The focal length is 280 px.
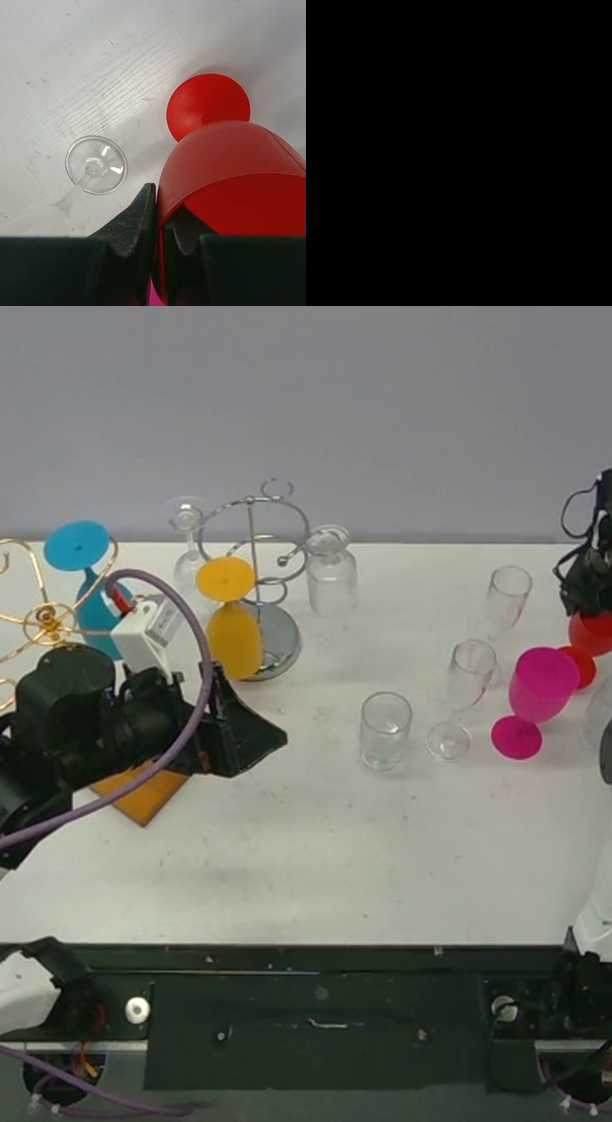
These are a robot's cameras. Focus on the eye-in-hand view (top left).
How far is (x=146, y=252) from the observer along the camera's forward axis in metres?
0.079

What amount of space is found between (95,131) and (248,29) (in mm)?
175

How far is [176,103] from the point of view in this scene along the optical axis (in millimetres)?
251

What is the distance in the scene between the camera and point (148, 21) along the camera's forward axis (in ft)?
0.808

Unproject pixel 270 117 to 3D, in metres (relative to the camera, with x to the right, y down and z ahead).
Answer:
(0.114, -0.034, 0.262)

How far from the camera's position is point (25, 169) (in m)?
0.320

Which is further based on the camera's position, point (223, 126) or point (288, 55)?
point (288, 55)

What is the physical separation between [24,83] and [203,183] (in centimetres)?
25.2

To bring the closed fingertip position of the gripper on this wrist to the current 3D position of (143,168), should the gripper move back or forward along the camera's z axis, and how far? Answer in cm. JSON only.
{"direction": "forward", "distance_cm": 15.1}

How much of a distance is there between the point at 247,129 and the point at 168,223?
62 mm

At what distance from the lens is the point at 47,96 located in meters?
0.285

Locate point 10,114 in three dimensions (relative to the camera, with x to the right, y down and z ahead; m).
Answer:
(-0.150, -0.041, 0.297)

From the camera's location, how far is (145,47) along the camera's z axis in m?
0.254

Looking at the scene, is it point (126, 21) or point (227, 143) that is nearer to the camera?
point (227, 143)

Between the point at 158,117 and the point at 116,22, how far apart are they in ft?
0.313

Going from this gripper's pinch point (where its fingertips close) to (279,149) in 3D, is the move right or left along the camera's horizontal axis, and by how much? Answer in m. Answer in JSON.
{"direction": "right", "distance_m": 0.050}

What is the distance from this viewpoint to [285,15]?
230mm

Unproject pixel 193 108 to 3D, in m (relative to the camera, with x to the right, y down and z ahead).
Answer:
(0.037, -0.040, 0.247)

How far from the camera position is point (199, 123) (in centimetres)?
24.8

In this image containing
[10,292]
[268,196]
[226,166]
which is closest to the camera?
[10,292]

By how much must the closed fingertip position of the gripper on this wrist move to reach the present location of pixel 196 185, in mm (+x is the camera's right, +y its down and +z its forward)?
(12, -7, -53)

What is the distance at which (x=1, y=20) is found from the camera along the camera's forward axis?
0.861 feet

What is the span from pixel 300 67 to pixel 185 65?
0.338 ft

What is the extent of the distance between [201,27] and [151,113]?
91 mm

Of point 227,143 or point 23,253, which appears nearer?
point 23,253

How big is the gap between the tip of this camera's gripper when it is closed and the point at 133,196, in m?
0.170

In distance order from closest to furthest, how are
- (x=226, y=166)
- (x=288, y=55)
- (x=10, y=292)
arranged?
1. (x=10, y=292)
2. (x=226, y=166)
3. (x=288, y=55)
